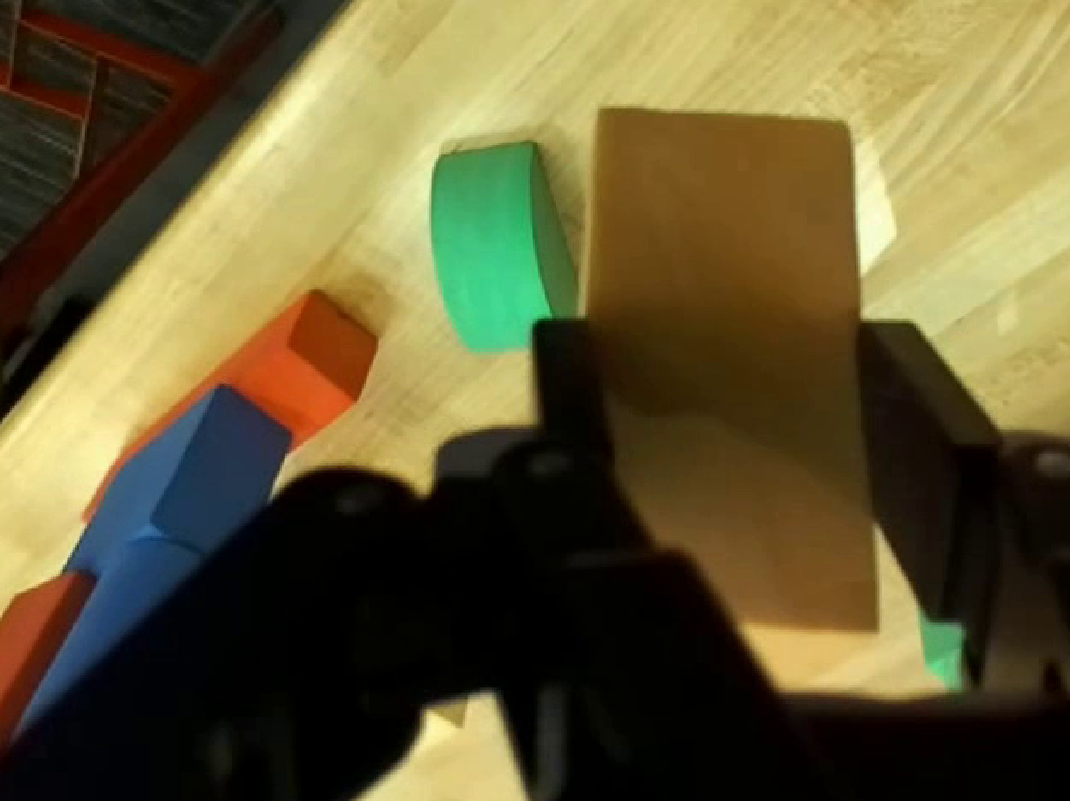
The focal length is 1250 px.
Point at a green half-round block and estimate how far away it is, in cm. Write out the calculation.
Location: (501, 255)
Endpoints: (479, 149), (522, 348)
Size in pixels = sqrt((522 - 479)^2 + (348 - 149)^2) = 204 px
Physical size ≈ 7.1 cm
Depth = focal length * physical size / size in pixels = 1250 * 7.1 / 204 = 43.5 cm
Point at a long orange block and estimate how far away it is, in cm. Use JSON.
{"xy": [16, 644], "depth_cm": 42.0}
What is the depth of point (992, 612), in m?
0.127
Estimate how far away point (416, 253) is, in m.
0.474
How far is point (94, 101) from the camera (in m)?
1.405
